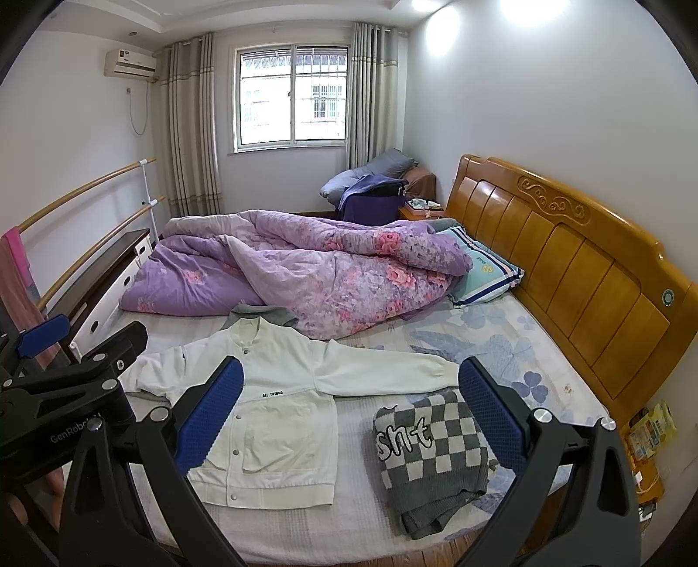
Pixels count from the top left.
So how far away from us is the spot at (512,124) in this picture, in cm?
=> approximately 117.5 cm
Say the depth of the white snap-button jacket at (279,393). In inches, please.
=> approximately 29.5 in
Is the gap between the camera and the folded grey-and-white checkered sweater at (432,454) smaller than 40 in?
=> yes
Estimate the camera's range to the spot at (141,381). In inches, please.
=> approximately 26.2 in
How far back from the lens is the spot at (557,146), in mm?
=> approximately 886 mm
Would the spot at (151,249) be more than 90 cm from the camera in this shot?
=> yes
